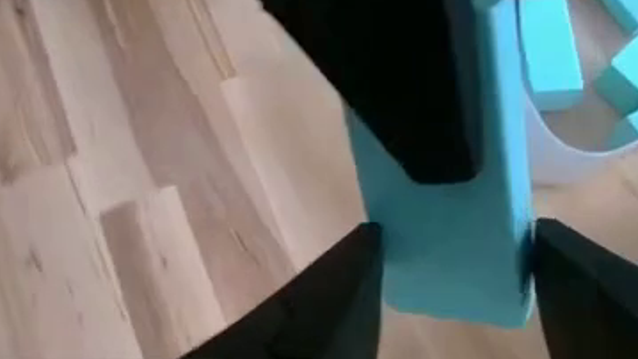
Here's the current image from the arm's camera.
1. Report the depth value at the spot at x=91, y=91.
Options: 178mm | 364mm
364mm
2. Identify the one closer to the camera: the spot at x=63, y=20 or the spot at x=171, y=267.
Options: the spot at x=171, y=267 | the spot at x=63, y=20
the spot at x=171, y=267
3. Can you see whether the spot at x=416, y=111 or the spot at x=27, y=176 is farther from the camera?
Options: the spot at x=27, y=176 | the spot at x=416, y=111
the spot at x=27, y=176
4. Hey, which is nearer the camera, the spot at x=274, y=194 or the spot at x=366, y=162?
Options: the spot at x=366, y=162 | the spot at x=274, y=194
the spot at x=366, y=162
